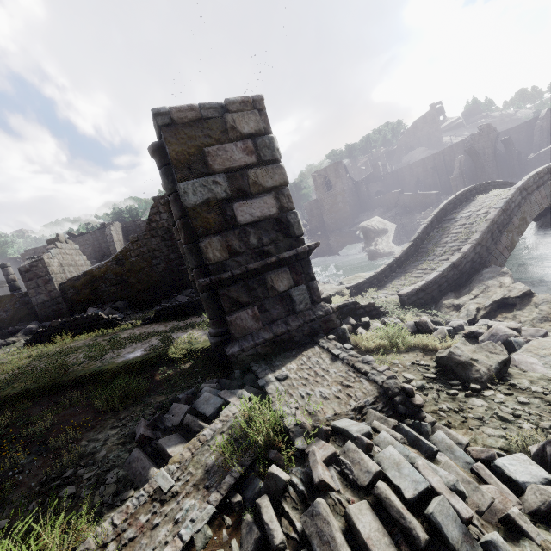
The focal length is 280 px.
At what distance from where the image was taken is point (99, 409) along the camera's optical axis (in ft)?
19.4

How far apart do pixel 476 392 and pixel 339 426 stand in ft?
8.70

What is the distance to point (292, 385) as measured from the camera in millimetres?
5156

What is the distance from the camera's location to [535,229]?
17.5 m

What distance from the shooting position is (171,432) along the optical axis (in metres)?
4.68

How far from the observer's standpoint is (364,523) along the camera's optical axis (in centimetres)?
256

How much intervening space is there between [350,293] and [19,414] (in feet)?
42.0

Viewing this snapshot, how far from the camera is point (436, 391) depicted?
4852mm

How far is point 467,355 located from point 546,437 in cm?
162

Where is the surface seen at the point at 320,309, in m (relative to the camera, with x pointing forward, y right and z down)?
(7.19, 1.18, 0.89)

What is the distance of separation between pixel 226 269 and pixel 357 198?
50.2 metres

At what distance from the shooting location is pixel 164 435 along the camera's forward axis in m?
4.66

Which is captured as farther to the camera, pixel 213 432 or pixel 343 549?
pixel 213 432

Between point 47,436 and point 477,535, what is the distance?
6634mm

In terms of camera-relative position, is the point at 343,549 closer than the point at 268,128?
Yes

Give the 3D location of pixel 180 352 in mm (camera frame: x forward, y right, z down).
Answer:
(7578, -2617, 2120)

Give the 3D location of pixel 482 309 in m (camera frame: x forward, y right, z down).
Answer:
(9.16, 6.89, 1.13)

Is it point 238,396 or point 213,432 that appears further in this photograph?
point 238,396

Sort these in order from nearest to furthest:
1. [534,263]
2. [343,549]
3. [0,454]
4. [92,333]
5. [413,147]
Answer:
[343,549], [0,454], [92,333], [534,263], [413,147]

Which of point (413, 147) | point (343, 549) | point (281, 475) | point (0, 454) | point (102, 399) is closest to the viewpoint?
point (343, 549)

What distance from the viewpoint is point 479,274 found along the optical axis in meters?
11.2

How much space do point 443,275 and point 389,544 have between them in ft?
35.8

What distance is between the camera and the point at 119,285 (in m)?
16.2
